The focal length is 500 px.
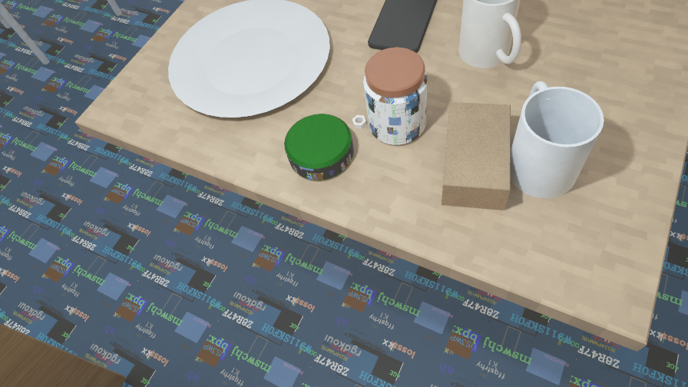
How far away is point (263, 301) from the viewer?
1.48 meters

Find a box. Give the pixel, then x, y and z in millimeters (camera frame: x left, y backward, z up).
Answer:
[477, 156], at (-152, -569, 42)

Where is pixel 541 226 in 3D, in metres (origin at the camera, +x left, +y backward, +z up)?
(-0.222, -0.565, -0.038)

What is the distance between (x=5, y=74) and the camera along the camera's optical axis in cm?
216.0

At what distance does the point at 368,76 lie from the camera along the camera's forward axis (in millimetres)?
574

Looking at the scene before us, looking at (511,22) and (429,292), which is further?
(429,292)

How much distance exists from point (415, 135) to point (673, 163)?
300 millimetres

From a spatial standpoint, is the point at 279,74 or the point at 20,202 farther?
the point at 20,202

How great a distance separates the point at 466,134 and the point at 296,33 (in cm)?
33.3

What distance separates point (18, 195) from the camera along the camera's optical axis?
180.5cm

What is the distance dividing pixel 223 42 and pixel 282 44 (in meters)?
0.10

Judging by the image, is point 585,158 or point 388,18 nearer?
point 585,158

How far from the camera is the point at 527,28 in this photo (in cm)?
72.6

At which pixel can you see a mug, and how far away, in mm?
(557, 124), 583 mm

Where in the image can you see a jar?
(395,95)

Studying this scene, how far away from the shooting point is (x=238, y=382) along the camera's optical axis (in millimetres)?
1373

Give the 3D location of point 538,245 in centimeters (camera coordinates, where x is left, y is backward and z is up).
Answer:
(-21.4, -55.4, -5.7)

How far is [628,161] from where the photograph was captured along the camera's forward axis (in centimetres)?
59.4

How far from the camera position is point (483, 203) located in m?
0.58

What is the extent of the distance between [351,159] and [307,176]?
6.0cm
